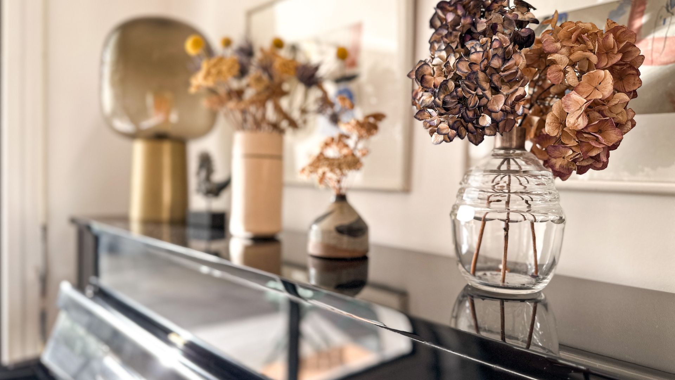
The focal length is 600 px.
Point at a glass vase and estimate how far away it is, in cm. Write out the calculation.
Position in the image: (508, 220)
Edges: (507, 293), (514, 128)
Apparent span = sqrt((514 - 507)**2 + (293 - 128)**2) = 165 px
Real span ~ 18.7 cm
Distance from the camera = focal length * real span / apparent span = 600 * 18.7 / 165 = 68.0 cm
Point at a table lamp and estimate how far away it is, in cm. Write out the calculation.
Position in the image: (153, 110)
Edges: (145, 19), (165, 222)
Apparent span = sqrt((165 - 145)**2 + (222 - 19)**2) = 204 px
Real span ~ 44.1 cm
Distance from the camera = focal length * real span / apparent span = 600 * 44.1 / 204 = 129.7 cm
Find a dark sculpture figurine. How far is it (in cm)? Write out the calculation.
Position in the image: (210, 193)
Edges: (207, 153), (209, 239)
Apparent span = sqrt((209 - 207)**2 + (239 - 153)**2) = 86 px
Real span ~ 17.1 cm
Distance from the camera = focal length * real span / apparent span = 600 * 17.1 / 86 = 119.3 cm
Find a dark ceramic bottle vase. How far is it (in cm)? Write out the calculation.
Position in the image: (339, 232)
Edges: (319, 256), (355, 211)
Apparent span = sqrt((355 - 319)**2 + (256 - 211)**2) = 58 px
Real span ~ 8.3 cm
Distance from the camera = focal length * real span / apparent span = 600 * 8.3 / 58 = 85.9 cm
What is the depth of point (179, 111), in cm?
130.4
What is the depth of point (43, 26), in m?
1.438
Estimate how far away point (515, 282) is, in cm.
68.1
